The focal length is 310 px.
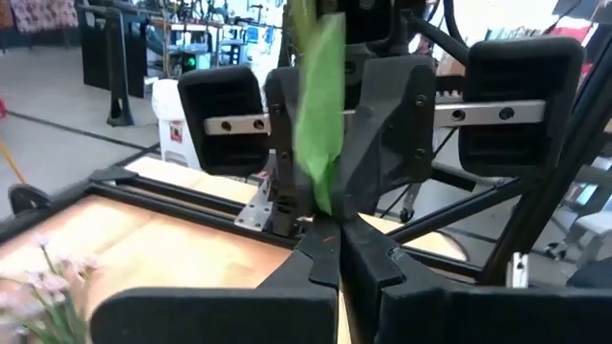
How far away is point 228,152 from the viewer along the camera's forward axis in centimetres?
18.9

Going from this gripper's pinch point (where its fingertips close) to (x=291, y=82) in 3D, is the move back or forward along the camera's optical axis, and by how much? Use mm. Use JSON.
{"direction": "forward", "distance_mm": 30}

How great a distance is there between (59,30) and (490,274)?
6142 millimetres

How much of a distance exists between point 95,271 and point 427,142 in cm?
47.4

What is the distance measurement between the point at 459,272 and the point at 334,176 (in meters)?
0.540

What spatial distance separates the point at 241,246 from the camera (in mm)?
524

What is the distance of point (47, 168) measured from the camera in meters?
2.172

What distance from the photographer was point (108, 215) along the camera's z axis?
52.9 cm

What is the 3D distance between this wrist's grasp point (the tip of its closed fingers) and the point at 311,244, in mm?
33

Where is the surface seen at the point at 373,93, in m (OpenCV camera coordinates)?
(0.027, -0.034, 0.128)

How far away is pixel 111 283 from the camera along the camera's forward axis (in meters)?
0.411

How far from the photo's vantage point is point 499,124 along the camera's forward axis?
152 mm

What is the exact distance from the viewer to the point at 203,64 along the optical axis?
183.37 inches

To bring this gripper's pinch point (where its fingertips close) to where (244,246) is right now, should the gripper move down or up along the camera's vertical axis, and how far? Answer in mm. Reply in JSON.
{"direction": "down", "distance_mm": 101}

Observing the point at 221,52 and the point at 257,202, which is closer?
the point at 257,202

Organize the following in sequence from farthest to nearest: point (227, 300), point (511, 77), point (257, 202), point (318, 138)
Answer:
1. point (257, 202)
2. point (511, 77)
3. point (318, 138)
4. point (227, 300)

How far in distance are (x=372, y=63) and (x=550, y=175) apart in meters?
0.415

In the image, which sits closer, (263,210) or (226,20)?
(263,210)

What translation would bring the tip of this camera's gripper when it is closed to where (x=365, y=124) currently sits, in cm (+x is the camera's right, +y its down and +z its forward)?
(1.1, -3.8, 0.5)

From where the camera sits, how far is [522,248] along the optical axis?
0.466 meters

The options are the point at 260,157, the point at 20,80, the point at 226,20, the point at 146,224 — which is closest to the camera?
the point at 260,157

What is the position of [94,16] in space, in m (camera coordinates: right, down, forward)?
(-2.370, -1.751, 3.382)

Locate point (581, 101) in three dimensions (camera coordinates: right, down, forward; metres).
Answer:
(0.344, -0.092, 0.385)

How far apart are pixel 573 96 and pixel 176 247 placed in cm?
50.8

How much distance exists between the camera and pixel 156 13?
3884 millimetres

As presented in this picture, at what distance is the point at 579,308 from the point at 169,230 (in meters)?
0.563

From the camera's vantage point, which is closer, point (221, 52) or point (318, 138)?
point (318, 138)
